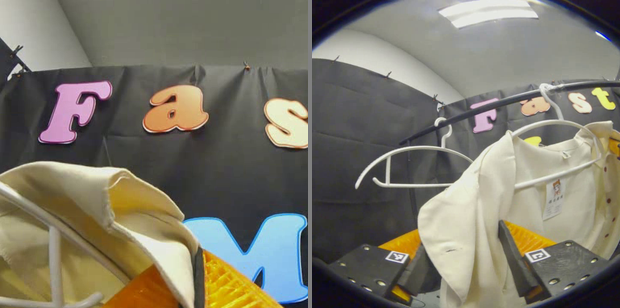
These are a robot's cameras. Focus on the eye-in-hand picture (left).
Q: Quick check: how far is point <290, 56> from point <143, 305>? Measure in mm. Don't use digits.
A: Two thousand five hundred sixty-five millimetres
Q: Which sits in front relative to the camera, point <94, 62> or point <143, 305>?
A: Point <143, 305>
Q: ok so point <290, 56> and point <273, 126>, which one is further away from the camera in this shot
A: Point <290, 56>
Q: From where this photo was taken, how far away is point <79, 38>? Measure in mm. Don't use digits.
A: Two thousand four hundred forty-two millimetres
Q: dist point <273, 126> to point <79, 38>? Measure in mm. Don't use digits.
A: Two thousand four hundred thirty-two millimetres
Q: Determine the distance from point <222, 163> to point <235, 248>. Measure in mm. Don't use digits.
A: Two hundred eighty-two millimetres
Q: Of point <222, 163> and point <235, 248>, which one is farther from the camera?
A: Point <222, 163>
